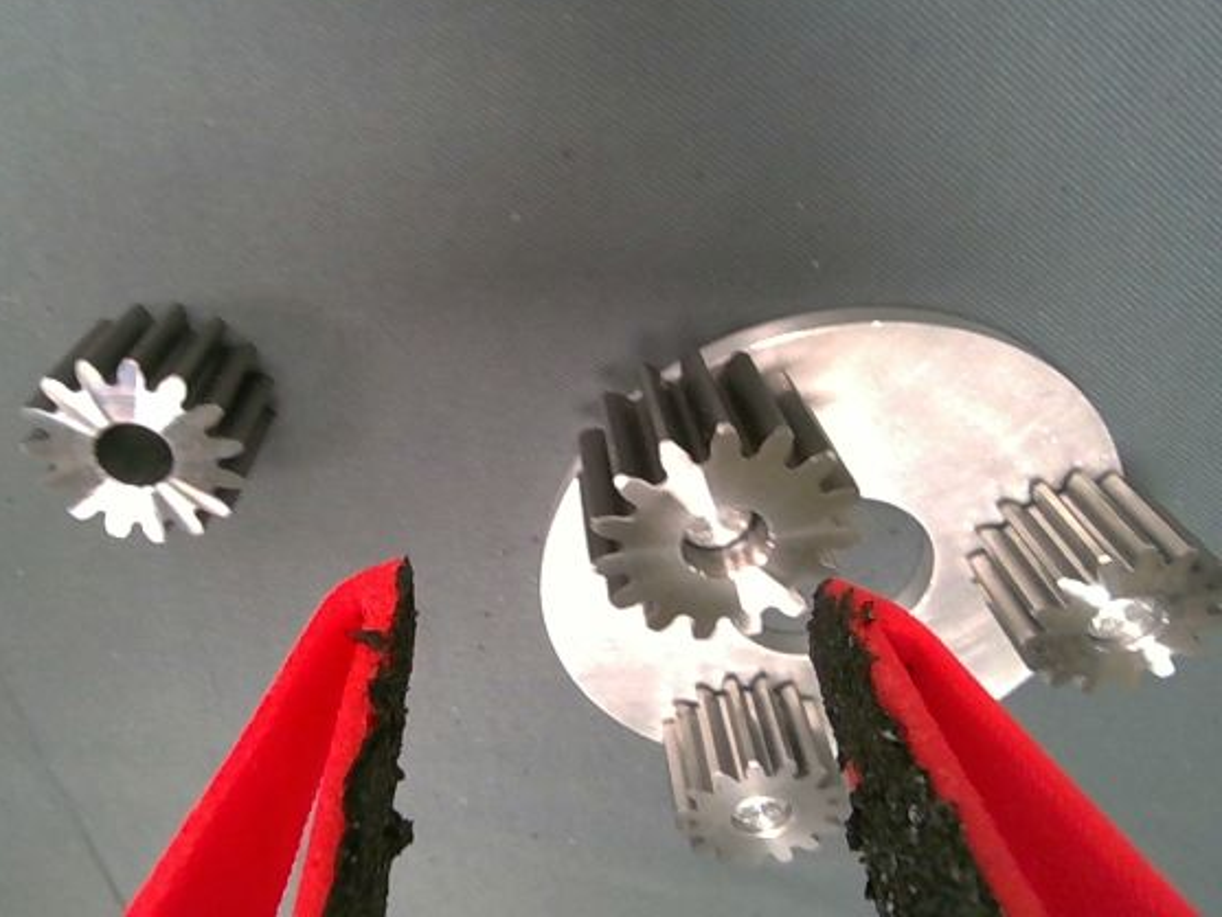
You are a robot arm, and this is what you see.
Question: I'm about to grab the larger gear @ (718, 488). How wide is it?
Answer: 1.9 inches

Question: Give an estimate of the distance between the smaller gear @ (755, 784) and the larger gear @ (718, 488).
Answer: 3.9 inches

